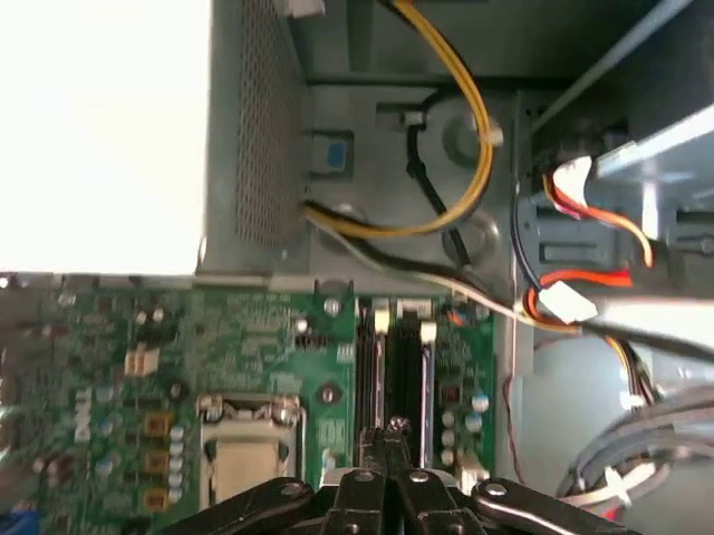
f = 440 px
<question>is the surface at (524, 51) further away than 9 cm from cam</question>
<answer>yes</answer>
